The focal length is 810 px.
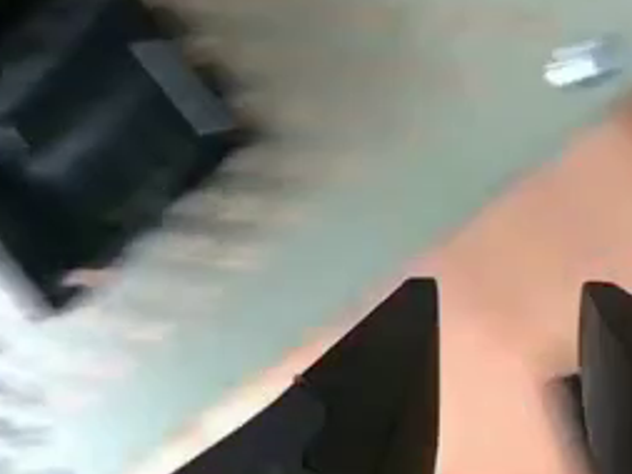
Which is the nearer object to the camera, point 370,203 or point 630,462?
point 630,462

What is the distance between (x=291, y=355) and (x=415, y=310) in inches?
3.72

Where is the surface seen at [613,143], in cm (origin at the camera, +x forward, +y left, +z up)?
(28.7, -11.0, 3.4)

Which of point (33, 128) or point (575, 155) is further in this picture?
point (575, 155)

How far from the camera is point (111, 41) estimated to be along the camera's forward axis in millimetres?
164

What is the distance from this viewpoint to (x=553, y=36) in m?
0.146

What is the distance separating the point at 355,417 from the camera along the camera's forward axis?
0.069 metres

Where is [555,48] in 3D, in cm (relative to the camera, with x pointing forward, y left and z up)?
(14.6, -4.5, 3.5)

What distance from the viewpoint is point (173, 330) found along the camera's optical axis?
19.5 centimetres

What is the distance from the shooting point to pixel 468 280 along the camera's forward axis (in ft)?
1.057

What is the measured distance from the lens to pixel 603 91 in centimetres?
14.5

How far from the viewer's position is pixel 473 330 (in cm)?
32.6

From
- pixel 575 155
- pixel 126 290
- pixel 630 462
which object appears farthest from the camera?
pixel 575 155

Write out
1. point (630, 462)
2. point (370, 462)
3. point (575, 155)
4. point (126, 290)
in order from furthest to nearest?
1. point (575, 155)
2. point (126, 290)
3. point (630, 462)
4. point (370, 462)

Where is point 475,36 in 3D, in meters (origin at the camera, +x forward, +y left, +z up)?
(0.151, -0.031, 0.039)

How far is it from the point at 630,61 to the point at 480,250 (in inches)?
7.09

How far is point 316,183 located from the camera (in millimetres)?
172

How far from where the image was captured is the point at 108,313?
0.660 feet

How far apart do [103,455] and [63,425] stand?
13mm

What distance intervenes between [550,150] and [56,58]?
0.101 m

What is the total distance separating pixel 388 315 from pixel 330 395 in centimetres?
2.0

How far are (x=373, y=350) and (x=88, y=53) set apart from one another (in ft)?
0.362

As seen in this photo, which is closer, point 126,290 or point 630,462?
point 630,462
